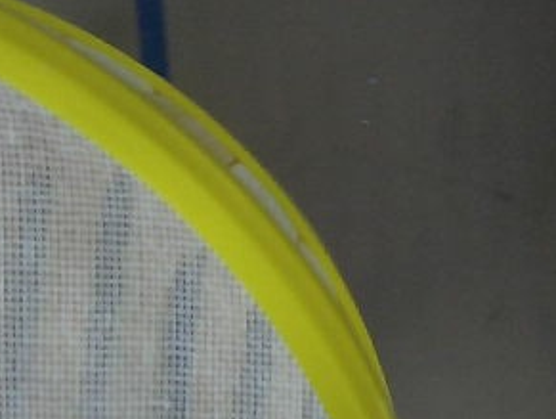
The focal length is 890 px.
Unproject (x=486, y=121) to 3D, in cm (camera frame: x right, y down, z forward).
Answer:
(8.0, -3.4, 33.8)

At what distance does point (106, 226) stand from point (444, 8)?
217 mm

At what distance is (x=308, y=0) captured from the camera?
0.337 meters

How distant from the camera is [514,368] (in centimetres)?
34.7

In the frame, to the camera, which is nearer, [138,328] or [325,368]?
[325,368]

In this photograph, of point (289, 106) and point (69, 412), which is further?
point (289, 106)

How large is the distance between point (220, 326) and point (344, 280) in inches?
7.68

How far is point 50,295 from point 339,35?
20.9 centimetres

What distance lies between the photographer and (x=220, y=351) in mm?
156

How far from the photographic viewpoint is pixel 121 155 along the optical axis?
11.5 cm

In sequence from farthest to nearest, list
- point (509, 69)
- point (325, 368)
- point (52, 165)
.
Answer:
point (509, 69) > point (52, 165) > point (325, 368)

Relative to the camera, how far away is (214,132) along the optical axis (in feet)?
0.451

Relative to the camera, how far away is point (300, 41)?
13.34 inches

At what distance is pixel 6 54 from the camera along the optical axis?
0.113m

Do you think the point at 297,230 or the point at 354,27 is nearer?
the point at 297,230

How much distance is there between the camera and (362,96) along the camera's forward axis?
34.0 centimetres

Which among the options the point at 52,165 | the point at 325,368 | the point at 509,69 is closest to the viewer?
the point at 325,368

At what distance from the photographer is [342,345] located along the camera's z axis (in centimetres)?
11.8

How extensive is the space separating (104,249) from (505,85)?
0.223m

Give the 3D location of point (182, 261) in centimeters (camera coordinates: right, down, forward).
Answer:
(-1.6, 0.9, 15.4)

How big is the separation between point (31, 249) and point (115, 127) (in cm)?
4.9

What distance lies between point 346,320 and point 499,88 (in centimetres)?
23.5

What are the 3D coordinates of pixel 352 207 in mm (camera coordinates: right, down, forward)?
(29, -1, 344)
